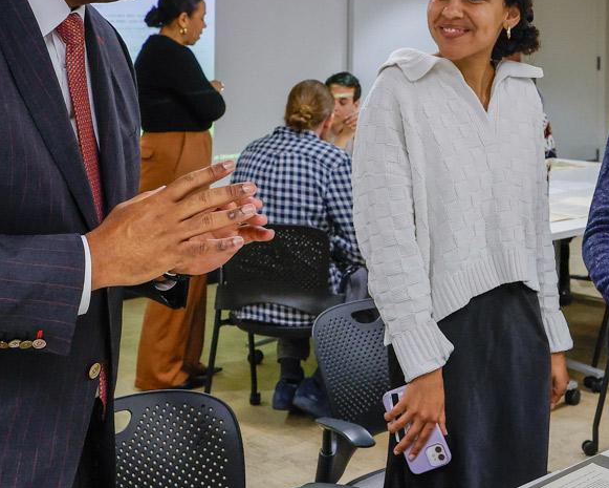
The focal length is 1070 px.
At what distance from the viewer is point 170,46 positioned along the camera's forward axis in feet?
15.3

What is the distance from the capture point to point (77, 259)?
1.18m

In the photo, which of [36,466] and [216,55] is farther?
[216,55]

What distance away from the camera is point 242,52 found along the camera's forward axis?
24.8 ft

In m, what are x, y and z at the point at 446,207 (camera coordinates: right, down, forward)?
(0.27, -0.07, 2.06)

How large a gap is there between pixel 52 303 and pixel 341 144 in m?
4.74

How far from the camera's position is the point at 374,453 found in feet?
14.0

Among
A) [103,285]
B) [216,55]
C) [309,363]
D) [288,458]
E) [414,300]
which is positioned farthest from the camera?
[216,55]

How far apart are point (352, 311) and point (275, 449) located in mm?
1551

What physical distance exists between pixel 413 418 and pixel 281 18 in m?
6.02

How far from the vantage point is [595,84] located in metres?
11.8

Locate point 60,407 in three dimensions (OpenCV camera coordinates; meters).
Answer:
(-0.30, 0.20, 1.31)

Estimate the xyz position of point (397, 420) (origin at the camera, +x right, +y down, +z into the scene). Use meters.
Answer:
(0.18, 0.34, 2.09)

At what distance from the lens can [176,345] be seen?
4842mm

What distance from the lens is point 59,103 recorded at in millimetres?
1274

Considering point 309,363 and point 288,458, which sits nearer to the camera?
point 288,458

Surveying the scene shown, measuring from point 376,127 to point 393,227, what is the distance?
0.64 ft

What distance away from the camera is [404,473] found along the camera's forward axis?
220cm

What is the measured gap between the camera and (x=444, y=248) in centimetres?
208

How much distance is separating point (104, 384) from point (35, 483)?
179 millimetres

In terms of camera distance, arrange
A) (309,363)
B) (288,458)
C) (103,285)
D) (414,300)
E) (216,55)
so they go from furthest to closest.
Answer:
1. (216,55)
2. (309,363)
3. (288,458)
4. (414,300)
5. (103,285)

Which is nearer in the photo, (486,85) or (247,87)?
(486,85)

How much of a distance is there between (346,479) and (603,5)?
9172 mm
